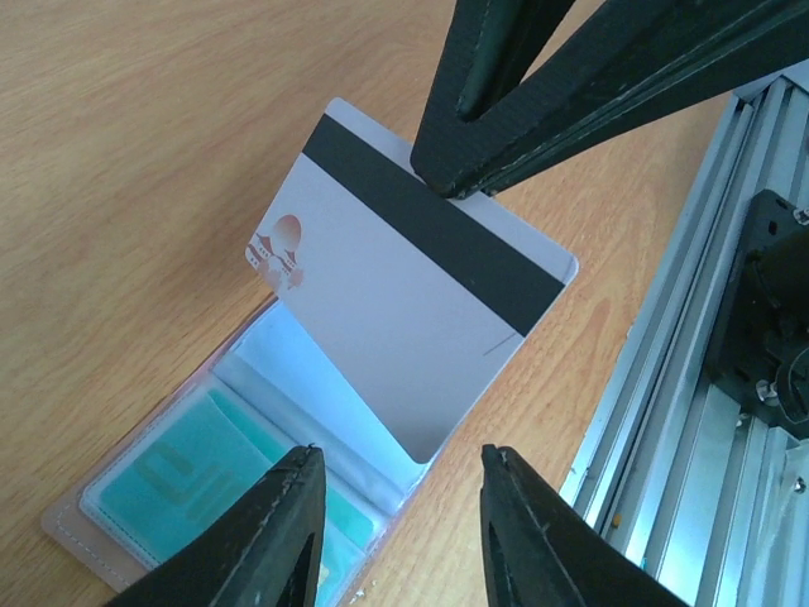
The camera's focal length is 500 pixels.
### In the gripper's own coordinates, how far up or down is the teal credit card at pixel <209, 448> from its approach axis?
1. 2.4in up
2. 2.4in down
2

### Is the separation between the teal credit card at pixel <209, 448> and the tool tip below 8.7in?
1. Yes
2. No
1

